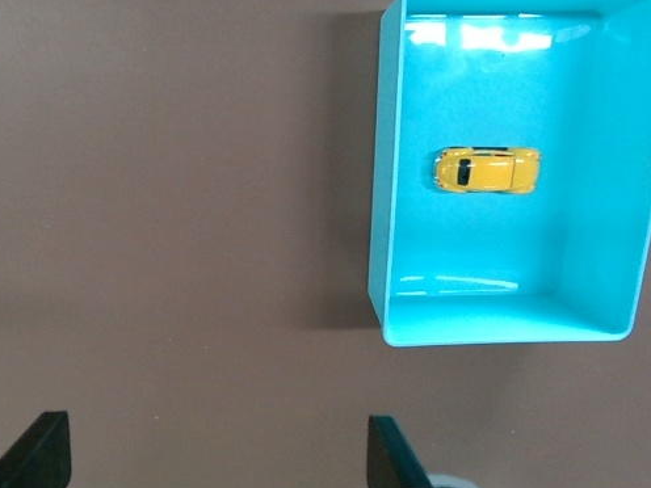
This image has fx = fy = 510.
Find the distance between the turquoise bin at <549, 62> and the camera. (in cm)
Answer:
51 cm.
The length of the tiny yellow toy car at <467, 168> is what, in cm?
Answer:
10 cm.
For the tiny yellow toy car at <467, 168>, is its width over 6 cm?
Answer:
No.
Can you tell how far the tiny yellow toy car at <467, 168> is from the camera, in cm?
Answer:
50 cm.
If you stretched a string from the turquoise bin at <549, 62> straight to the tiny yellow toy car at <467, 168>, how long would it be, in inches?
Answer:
6 in.
